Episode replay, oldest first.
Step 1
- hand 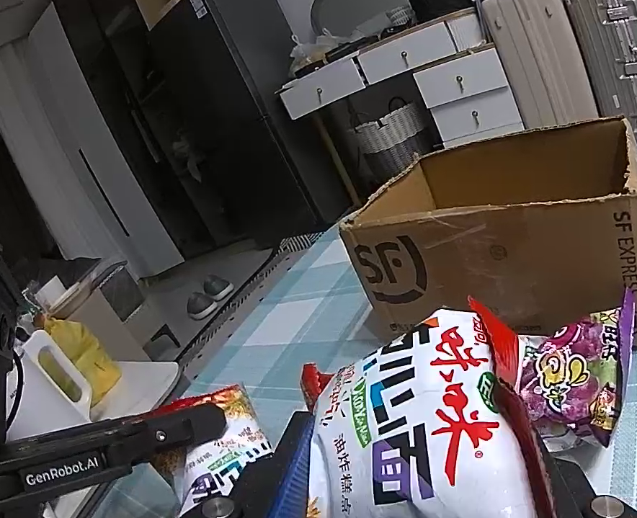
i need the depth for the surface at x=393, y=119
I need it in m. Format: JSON {"result_m": 1.8}
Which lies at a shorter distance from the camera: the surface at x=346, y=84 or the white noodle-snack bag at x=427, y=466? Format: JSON {"result": "white noodle-snack bag at x=427, y=466"}
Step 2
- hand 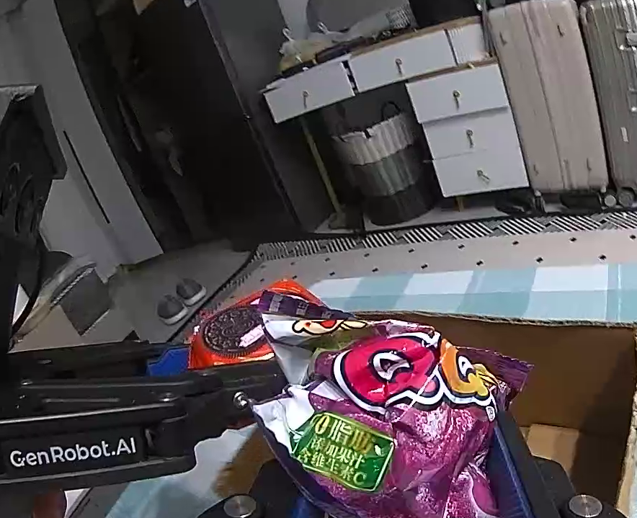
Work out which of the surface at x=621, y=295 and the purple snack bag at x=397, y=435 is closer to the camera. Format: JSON {"result": "purple snack bag at x=397, y=435"}
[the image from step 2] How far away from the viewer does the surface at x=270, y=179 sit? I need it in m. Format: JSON {"result_m": 2.0}
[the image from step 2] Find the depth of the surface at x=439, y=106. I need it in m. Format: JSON {"result_m": 1.5}
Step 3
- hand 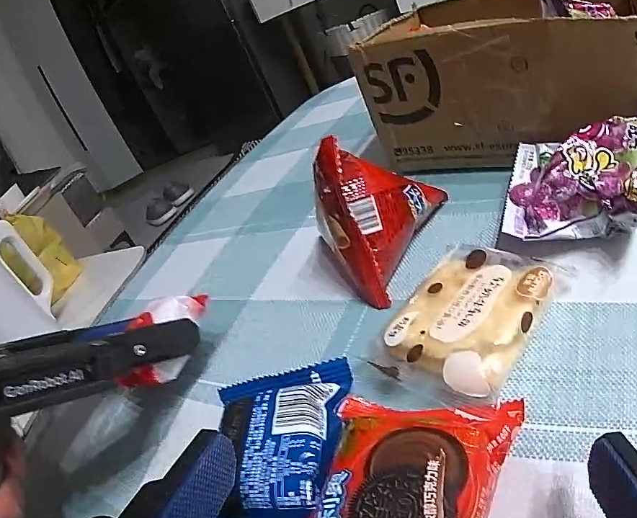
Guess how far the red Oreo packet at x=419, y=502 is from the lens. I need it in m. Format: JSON {"result_m": 0.1}
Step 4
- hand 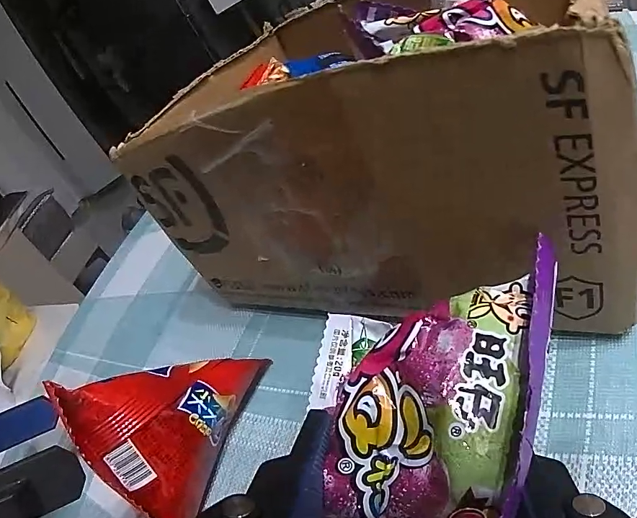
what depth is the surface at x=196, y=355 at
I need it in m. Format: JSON {"result_m": 0.2}
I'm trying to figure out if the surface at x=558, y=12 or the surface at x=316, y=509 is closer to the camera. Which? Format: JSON {"result": "surface at x=316, y=509"}
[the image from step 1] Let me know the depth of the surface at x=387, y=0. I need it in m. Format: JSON {"result_m": 1.9}
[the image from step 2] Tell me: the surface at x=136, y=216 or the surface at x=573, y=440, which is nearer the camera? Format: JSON {"result": "surface at x=573, y=440"}
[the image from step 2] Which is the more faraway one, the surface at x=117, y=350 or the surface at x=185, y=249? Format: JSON {"result": "surface at x=185, y=249"}
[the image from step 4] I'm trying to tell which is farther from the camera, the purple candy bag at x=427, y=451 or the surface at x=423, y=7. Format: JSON {"result": "surface at x=423, y=7"}
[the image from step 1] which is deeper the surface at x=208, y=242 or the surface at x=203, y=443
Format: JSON {"result": "surface at x=208, y=242"}
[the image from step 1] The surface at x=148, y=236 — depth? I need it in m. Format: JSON {"result_m": 3.2}
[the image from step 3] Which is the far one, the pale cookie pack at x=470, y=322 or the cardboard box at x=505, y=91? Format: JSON {"result": "cardboard box"}
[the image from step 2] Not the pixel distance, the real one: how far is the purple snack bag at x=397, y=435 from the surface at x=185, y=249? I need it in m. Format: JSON {"result_m": 3.0}
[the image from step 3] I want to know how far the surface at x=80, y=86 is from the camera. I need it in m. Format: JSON {"result_m": 2.6}
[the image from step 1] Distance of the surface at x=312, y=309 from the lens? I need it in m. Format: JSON {"result_m": 0.5}
